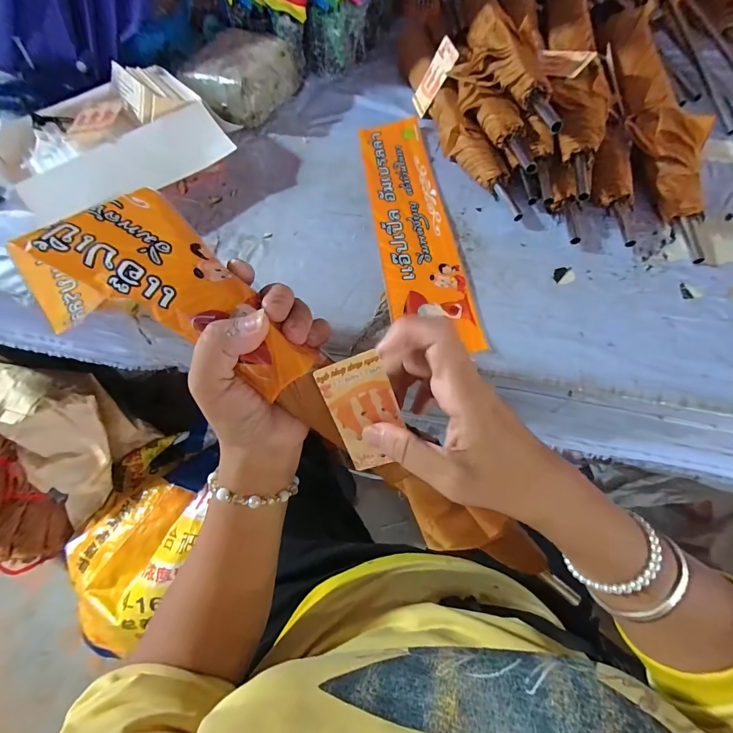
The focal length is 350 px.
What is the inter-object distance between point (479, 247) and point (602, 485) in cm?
60.2

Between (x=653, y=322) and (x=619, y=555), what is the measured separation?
214 mm

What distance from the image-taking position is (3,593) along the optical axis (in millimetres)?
920

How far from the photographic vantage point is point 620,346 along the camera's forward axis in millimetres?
298

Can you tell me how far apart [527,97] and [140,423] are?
0.964m

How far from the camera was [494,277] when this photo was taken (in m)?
0.339

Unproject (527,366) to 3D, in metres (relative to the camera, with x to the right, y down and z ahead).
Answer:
(0.134, 0.000, 0.294)

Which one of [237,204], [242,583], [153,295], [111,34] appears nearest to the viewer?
[153,295]

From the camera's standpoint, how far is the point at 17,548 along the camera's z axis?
791 mm

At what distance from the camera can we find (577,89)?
352 millimetres

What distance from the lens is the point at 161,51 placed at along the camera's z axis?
0.497 m

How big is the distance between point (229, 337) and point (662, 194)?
0.437 m

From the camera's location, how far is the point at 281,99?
0.468 metres

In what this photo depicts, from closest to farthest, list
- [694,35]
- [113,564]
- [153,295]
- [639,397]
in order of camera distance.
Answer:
[153,295] < [639,397] < [694,35] < [113,564]

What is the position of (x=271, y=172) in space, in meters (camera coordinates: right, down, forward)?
(-0.113, -0.230, 0.418)

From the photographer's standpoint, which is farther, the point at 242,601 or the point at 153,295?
the point at 242,601

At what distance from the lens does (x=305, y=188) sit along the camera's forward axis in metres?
0.408

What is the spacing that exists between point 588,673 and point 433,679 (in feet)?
0.260

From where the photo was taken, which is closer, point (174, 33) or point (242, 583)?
point (242, 583)

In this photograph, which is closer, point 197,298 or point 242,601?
point 197,298

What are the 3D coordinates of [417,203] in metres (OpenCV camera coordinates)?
(0.056, -0.178, 0.386)

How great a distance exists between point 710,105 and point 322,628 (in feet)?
2.385

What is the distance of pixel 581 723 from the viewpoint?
6.12 inches
